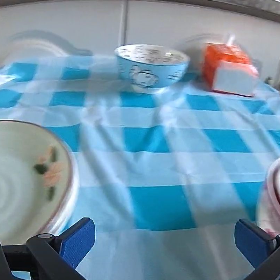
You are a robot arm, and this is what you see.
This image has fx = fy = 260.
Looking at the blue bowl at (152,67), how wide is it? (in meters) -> 0.107 meters
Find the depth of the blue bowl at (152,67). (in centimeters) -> 35.2 centimeters
